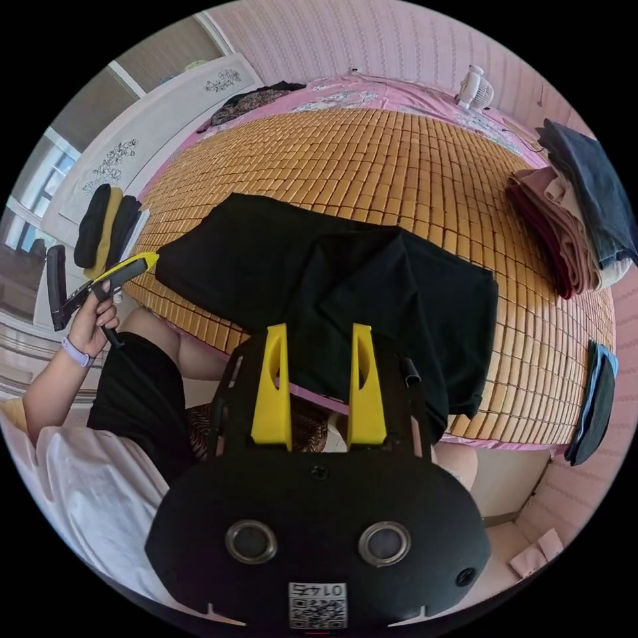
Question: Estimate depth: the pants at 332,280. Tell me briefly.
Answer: Depth: 25.6 cm.

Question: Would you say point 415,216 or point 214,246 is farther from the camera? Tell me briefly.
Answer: It's point 214,246.

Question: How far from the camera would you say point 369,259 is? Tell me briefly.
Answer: I'd say 24.0 cm.

